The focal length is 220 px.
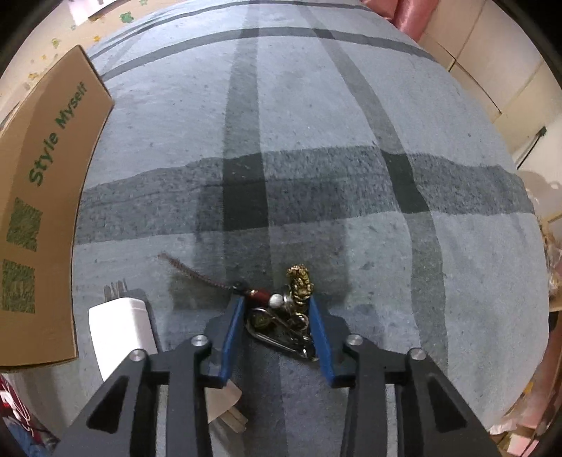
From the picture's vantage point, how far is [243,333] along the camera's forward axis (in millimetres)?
112

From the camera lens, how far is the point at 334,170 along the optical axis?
134 millimetres

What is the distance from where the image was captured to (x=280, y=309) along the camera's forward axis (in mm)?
112

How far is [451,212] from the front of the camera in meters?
0.13

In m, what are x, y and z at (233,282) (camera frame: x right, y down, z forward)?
(-0.025, 0.022, 0.118)

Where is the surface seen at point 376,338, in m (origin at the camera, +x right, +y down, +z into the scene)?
(0.057, 0.055, 0.107)

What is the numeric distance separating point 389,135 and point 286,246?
0.421 feet

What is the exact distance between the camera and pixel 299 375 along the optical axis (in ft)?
0.34

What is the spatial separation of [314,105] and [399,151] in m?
0.08

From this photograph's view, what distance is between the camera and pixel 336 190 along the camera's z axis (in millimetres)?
131

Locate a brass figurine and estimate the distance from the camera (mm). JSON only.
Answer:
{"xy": [299, 283], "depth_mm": 115}

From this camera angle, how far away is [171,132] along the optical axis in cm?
14.9

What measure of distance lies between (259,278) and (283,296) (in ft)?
0.06

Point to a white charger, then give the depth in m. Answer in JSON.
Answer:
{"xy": [121, 329], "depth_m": 0.092}

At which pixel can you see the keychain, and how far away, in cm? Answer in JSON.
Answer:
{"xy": [281, 318], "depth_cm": 11.1}

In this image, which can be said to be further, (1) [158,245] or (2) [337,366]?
(1) [158,245]

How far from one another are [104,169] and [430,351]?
294 mm

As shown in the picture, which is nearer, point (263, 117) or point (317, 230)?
point (317, 230)

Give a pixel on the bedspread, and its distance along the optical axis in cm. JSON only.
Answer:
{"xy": [316, 140], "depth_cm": 14.1}

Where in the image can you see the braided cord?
[191, 271]

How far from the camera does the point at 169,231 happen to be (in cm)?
12.6

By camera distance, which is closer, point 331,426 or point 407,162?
point 331,426
